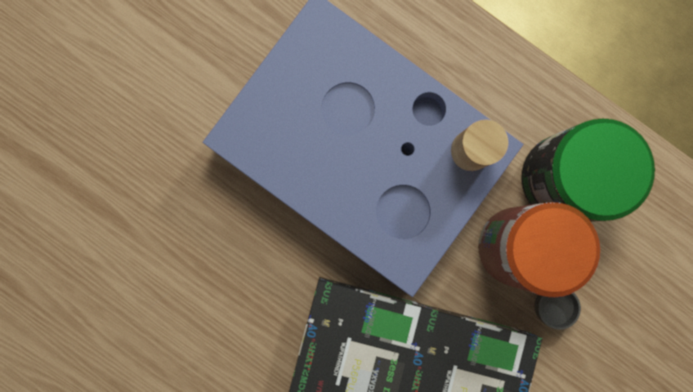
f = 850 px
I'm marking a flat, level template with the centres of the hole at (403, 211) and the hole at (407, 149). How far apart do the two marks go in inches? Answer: 1.9 in
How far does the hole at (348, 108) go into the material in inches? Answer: 0.2 in
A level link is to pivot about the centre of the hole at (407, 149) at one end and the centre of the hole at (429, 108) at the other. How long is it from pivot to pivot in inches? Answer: 1.4 in
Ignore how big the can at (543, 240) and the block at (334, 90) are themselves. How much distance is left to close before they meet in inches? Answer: 0.8 in
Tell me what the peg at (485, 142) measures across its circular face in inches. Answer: 1.2 in
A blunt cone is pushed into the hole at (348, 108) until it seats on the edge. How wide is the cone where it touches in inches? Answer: 1.6 in
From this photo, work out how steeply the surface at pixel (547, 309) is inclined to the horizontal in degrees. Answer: 0 degrees
